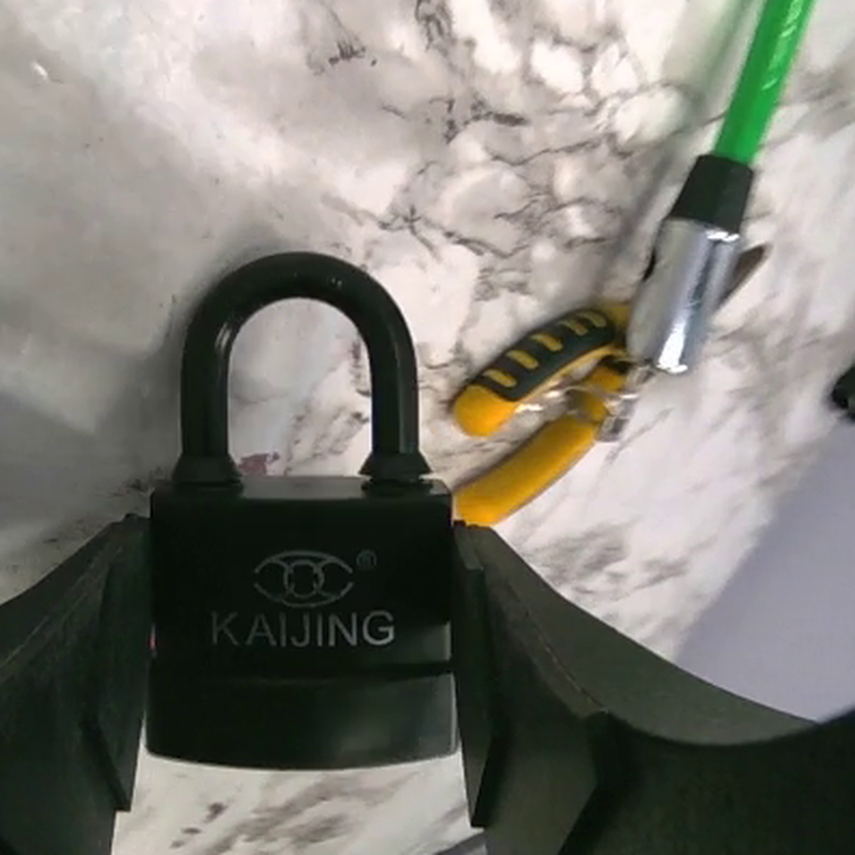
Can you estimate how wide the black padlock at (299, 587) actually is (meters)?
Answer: I'd put it at 0.049 meters.
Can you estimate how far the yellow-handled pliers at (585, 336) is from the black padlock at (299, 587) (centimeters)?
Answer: The distance is about 13.3 centimeters.
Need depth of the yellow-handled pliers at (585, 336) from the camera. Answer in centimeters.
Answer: Maybe 23.3 centimeters.
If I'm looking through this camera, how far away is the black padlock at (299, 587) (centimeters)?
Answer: Around 13.6 centimeters.
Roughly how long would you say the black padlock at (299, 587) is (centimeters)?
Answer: I'd guess 8.6 centimeters.
